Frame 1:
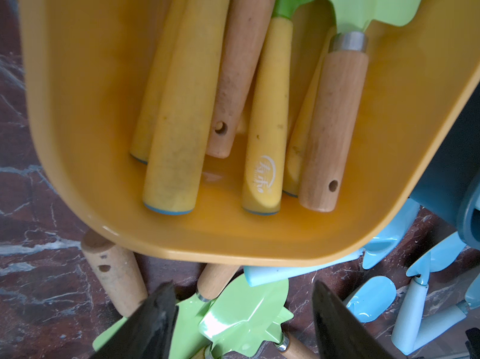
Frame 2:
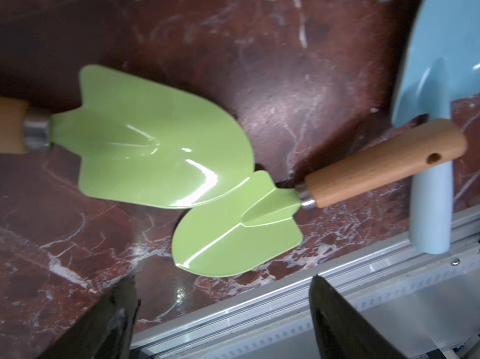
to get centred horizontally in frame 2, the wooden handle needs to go left.
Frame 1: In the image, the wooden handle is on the left.
